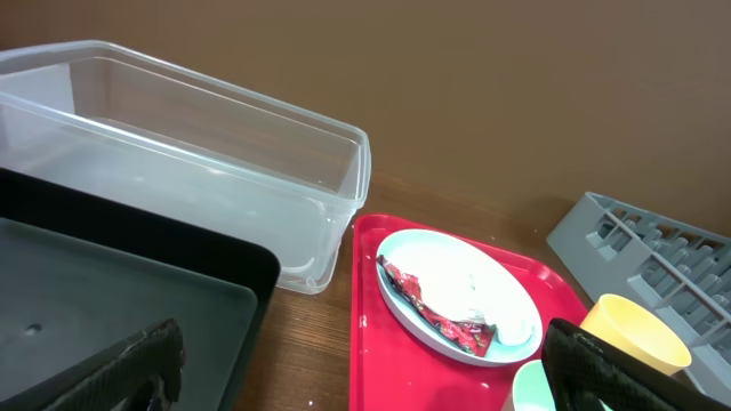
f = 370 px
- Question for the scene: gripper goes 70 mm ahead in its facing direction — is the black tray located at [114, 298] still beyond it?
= Yes
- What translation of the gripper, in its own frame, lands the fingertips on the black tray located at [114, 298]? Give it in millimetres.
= left 179, down 103 and forward 136
